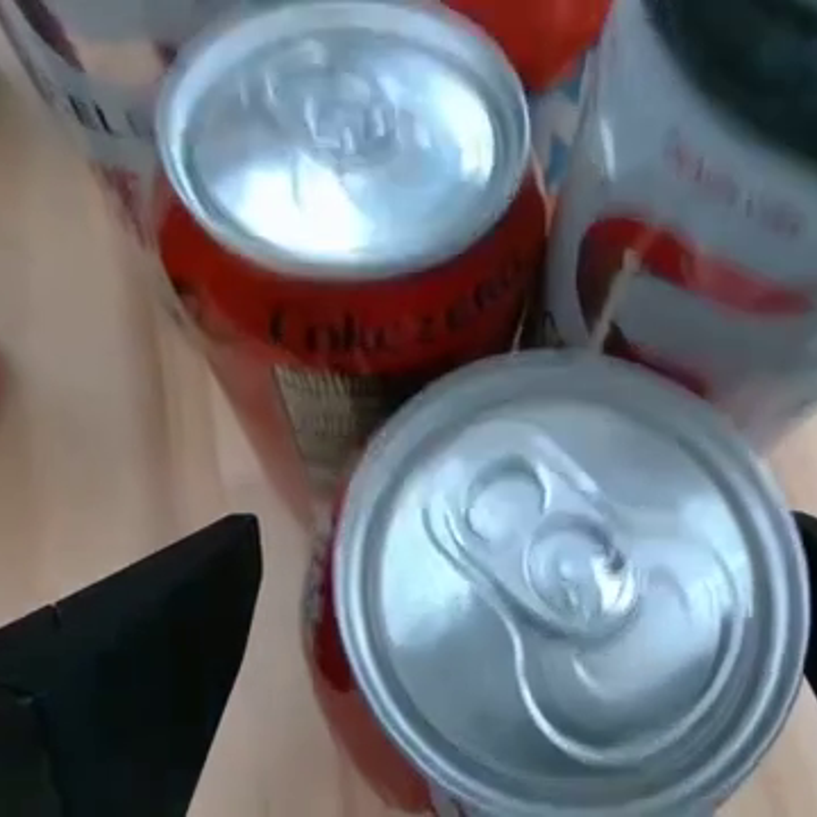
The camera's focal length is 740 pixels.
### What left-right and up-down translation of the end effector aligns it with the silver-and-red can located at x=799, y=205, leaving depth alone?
right 3 cm / up 5 cm

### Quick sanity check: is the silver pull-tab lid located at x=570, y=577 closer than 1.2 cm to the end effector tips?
no

